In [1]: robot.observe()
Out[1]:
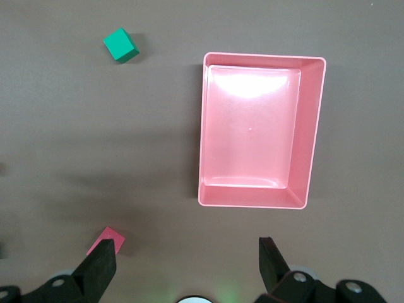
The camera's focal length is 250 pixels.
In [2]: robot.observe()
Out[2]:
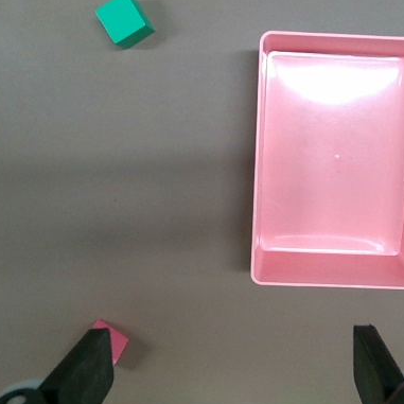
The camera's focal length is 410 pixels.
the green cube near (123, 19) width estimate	0.054 m
